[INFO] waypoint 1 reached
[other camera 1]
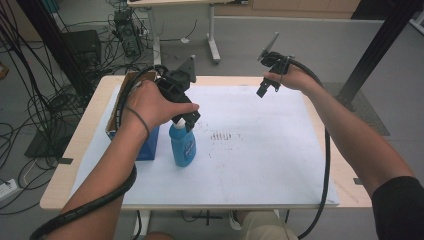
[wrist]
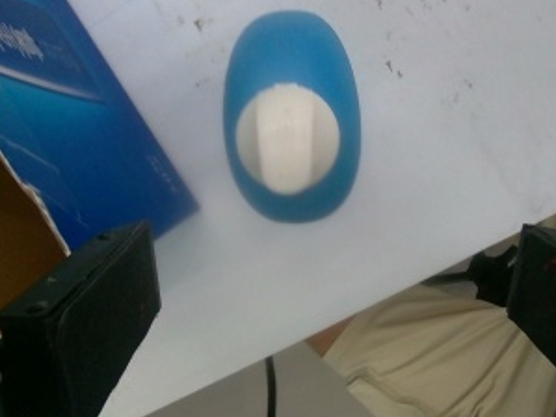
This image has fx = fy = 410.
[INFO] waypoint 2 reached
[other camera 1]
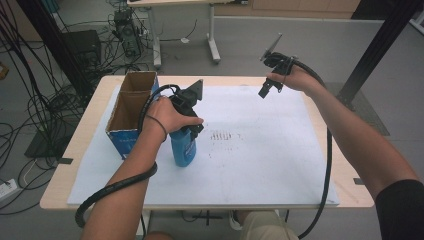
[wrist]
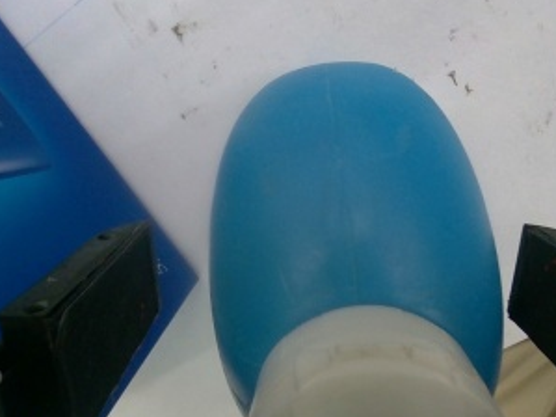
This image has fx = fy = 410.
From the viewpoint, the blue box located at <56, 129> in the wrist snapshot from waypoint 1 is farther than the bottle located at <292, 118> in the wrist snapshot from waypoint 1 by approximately 85 millimetres.
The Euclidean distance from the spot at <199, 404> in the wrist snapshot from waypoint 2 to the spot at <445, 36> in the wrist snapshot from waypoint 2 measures 271 millimetres.
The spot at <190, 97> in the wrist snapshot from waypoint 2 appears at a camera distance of 219 millimetres.
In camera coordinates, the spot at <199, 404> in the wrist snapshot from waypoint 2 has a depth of 276 millimetres.
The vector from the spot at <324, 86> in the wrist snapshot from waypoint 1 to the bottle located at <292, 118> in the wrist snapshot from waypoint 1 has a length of 23 millimetres.
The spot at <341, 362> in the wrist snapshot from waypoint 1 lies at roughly 485 millimetres from the camera.
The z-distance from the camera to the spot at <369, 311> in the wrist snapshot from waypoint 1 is 485 millimetres.
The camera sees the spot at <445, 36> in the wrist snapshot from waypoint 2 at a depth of 199 millimetres.
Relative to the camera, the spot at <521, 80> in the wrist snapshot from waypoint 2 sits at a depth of 202 millimetres.
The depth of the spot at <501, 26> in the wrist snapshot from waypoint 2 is 196 millimetres.
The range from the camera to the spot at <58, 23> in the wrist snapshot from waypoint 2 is 214 millimetres.
